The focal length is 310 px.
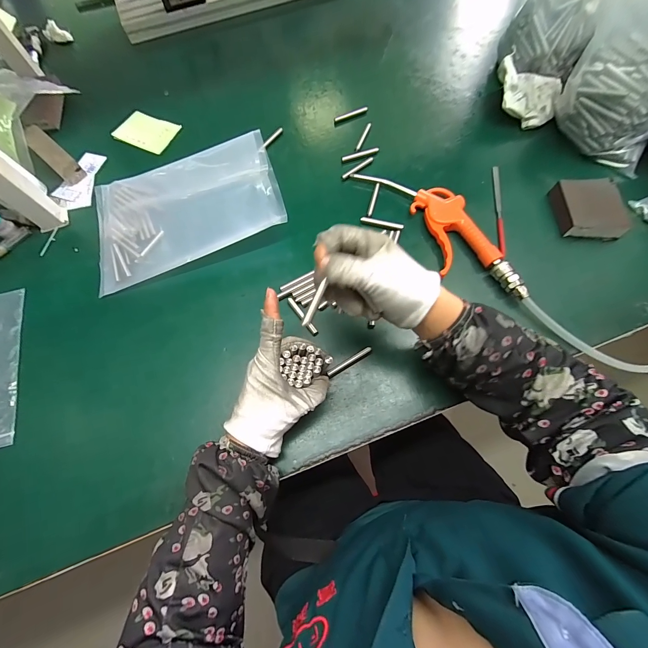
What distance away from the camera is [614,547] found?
0.18m

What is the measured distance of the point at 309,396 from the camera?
0.30 m

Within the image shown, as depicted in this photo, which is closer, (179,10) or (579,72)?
(579,72)

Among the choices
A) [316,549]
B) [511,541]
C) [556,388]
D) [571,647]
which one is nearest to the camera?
[571,647]

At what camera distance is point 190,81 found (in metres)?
0.59

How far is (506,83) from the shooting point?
460mm

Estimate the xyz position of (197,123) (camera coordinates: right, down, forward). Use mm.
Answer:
(-216, -342, 530)

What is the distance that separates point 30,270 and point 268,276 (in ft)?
1.12

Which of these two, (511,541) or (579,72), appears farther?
(579,72)

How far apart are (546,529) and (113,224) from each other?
22.79 inches

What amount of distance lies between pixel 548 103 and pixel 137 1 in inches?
31.26

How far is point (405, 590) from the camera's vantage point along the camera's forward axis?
0.19 meters

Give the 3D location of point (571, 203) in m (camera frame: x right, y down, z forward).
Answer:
(0.319, -0.155, 0.400)

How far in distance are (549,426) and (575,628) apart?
0.514 feet

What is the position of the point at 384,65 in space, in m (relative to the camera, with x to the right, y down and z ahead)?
(0.110, -0.474, 0.571)

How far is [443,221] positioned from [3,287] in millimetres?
597

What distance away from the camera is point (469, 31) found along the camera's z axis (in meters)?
0.60

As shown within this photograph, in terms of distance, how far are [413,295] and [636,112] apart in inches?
16.85

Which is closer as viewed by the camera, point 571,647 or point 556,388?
point 571,647

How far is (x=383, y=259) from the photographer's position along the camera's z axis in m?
0.25

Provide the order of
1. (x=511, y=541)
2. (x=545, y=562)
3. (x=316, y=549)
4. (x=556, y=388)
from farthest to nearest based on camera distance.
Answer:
(x=316, y=549) > (x=556, y=388) > (x=511, y=541) > (x=545, y=562)

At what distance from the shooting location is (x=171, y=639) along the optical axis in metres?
0.22

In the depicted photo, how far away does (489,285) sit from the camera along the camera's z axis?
39.3 centimetres
